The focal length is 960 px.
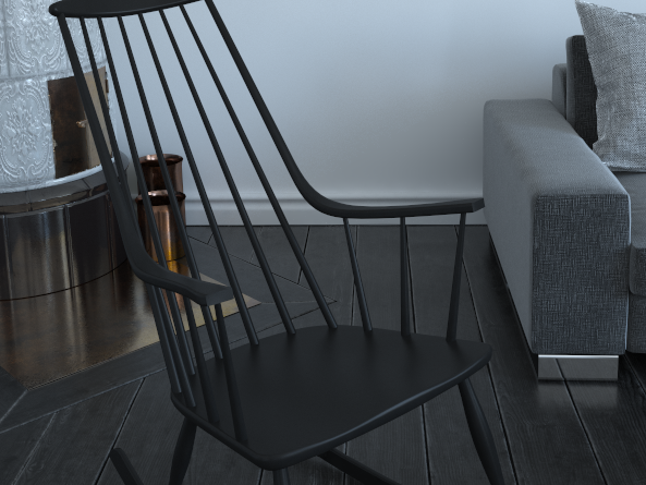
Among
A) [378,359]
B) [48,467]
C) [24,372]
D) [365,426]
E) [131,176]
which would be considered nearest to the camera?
[365,426]

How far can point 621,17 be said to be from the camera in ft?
8.91

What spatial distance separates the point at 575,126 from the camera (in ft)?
9.68

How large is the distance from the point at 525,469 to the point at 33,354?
130 centimetres

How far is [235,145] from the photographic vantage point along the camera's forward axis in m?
3.46

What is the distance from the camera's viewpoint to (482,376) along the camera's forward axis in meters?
2.48

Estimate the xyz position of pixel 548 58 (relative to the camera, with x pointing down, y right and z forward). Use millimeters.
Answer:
(-631, 774, 3293)

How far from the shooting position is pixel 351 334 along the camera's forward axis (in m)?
1.91

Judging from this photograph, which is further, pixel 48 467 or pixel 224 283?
pixel 224 283

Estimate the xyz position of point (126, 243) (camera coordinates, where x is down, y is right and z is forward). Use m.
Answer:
(0.00, -0.34, 1.68)

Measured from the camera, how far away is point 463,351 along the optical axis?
1743mm

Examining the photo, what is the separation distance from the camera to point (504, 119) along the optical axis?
9.63 ft

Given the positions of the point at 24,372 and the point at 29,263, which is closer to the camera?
the point at 24,372

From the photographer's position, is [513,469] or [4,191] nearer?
[513,469]

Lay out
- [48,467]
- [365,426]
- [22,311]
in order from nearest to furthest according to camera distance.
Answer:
[365,426] → [48,467] → [22,311]

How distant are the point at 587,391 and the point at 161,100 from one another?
70.5 inches

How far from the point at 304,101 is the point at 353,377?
1850 mm

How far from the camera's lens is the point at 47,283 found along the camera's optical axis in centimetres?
298

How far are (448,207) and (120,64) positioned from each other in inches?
77.8

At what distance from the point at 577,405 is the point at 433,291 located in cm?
71

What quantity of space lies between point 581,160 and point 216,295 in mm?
1400

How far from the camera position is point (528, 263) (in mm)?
2360

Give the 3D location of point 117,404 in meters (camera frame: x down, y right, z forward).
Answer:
(0.39, -0.50, 2.37)
